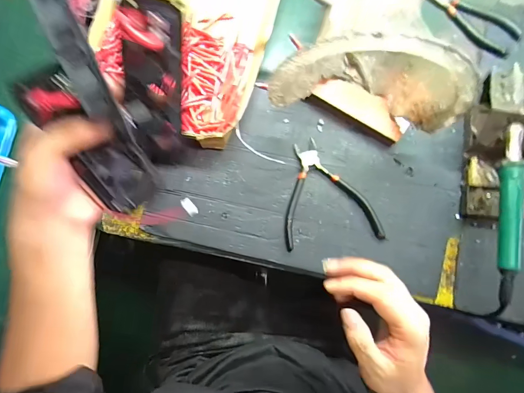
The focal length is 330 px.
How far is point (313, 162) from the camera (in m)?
0.45
